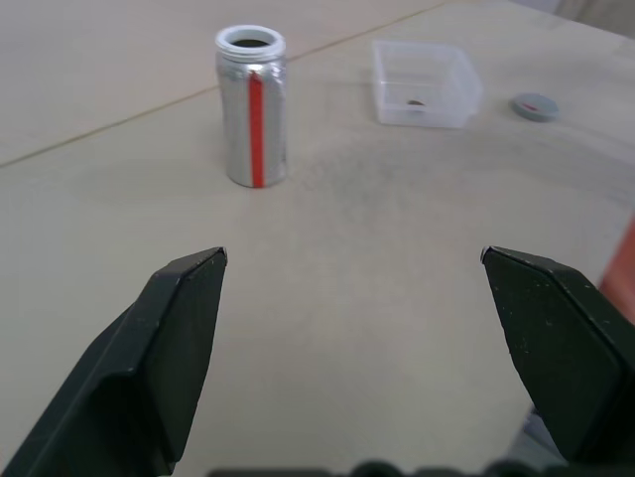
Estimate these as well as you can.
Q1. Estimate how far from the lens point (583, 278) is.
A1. The camera is separated from point (583, 278) by 2.9 inches.

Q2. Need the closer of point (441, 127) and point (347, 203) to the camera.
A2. Out of point (441, 127) and point (347, 203), closest to the camera is point (347, 203).

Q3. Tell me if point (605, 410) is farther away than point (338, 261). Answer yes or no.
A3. No

